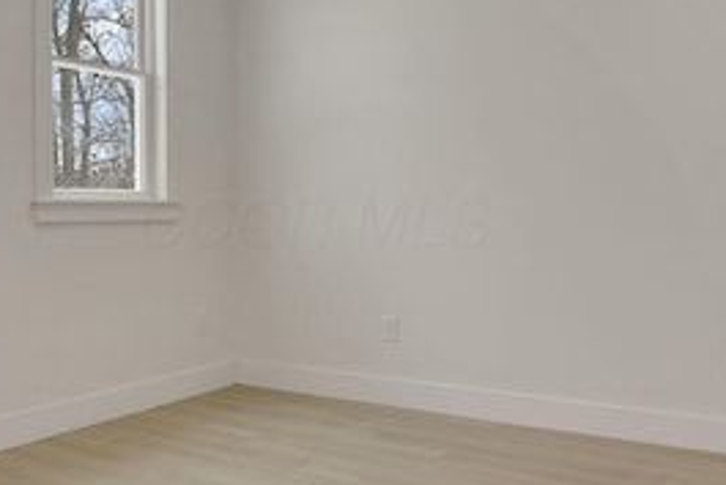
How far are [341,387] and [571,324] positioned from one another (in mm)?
1328

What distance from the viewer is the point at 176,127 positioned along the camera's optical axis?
4.46 meters

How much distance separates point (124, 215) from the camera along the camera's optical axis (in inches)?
162

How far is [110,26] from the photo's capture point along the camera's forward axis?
418 centimetres

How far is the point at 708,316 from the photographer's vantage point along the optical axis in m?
3.60

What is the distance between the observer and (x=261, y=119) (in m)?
4.77

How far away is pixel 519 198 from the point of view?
13.1 ft

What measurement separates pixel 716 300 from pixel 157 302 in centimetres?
272

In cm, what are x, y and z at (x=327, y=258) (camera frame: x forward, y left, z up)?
(456, 21, -9)

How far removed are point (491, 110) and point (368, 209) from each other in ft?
2.81

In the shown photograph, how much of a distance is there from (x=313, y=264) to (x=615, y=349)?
66.2 inches

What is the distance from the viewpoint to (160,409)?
4230 mm

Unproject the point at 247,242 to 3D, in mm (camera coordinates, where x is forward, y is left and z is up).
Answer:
(4824, 698, 6)

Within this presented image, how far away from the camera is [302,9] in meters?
4.61

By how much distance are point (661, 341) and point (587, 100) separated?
44.7 inches

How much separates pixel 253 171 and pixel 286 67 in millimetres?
642

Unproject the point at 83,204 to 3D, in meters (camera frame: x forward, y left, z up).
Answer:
(3.86, 1.36, 0.19)

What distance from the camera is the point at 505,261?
404 centimetres
